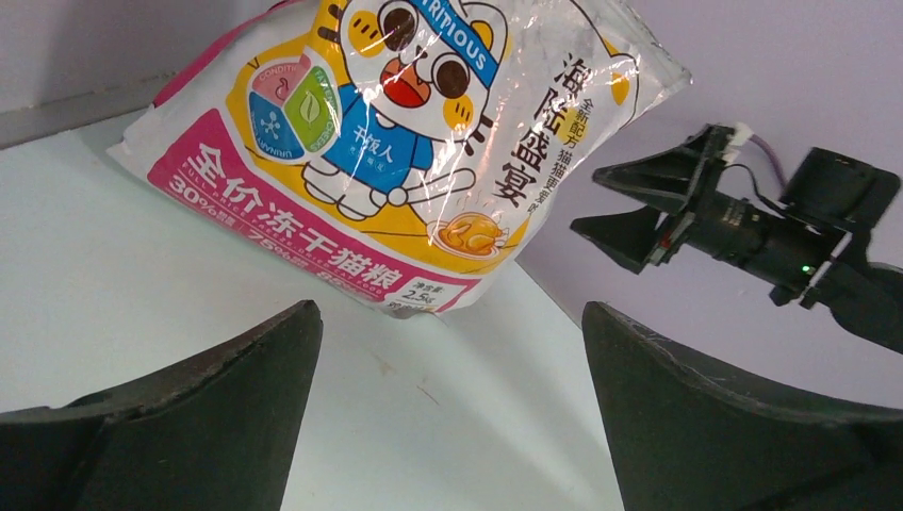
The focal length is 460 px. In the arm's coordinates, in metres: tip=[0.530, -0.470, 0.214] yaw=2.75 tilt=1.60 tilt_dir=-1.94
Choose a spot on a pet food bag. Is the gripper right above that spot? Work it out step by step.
Pet food bag: at (374, 130)
Where the gripper would land: (238, 463)
Gap right in the picture ~ -0.020 m (measured parallel to the ground, though from here the point appears right of the landing spot)
Gap up in the picture ~ 0.137 m
Picture right, in the arm's axes = (cos(yaw), sin(yaw)) = (cos(2.75), sin(2.75)) = (-0.924, 0.382)
Picture up, in the arm's axes = (-sin(yaw), cos(yaw)) = (-0.382, -0.924)
Move = gap right * picture right + gap up * picture up = -0.020 * (-0.924, 0.382) + 0.137 * (-0.382, -0.924) = (-0.034, -0.134) m
Target = tip + move = (0.530, -0.470) + (-0.034, -0.134) = (0.496, -0.604) m
Distance to move = sqrt((-0.034)**2 + (-0.134)**2) = 0.138 m
Lined up (within 0.02 m)? 0.138 >= 0.02, so no
